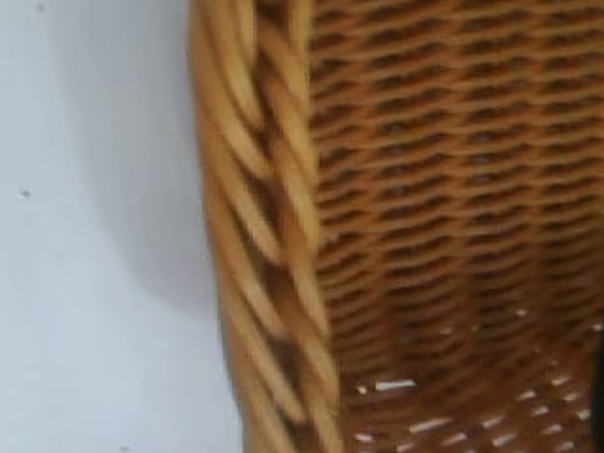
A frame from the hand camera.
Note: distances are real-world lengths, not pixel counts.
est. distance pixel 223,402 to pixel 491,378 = 0.07 metres.
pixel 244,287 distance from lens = 0.14 metres.
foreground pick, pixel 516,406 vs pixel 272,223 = Pixel 272,223.
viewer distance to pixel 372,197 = 0.24 metres.
